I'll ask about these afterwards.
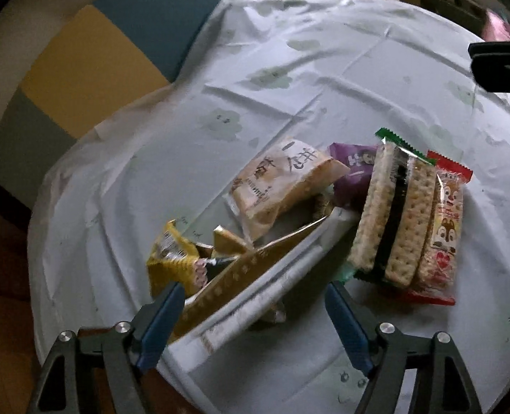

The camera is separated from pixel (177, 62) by 62.4cm.
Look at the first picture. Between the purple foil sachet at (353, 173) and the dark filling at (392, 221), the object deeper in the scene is the purple foil sachet.
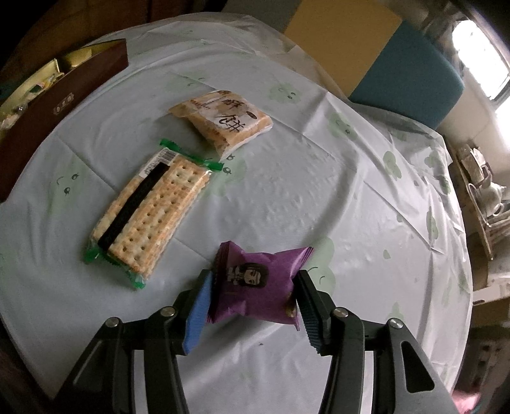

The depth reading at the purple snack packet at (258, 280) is 10.7cm.
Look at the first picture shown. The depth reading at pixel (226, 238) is 15.5cm.
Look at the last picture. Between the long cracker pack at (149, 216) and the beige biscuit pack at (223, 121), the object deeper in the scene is the beige biscuit pack.
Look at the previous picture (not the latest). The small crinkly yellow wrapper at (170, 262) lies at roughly 15.5cm from the camera.
